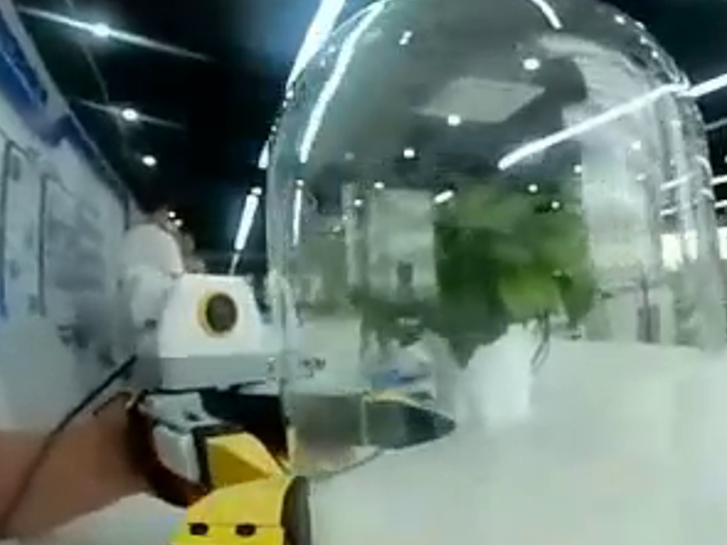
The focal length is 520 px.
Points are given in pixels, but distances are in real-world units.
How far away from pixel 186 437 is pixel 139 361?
105mm

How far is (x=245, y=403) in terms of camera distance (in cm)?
29.7

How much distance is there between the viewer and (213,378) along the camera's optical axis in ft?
0.96

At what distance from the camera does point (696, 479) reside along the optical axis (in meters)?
0.34

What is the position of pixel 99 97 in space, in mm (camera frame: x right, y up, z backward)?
(-2484, 1444, -4105)

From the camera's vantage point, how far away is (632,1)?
2.70 m

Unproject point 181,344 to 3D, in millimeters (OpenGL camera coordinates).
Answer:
(-106, -40, -285)

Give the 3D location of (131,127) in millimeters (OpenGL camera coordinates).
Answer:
(-2362, 1320, -4657)

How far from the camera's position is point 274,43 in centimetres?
342.9

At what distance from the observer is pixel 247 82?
3951mm

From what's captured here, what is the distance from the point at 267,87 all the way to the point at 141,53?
1099 mm

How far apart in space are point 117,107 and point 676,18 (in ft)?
15.31

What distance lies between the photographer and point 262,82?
3.95m

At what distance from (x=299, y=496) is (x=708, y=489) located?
366 mm

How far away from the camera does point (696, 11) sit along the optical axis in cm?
260.2

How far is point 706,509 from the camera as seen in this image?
11.25 inches
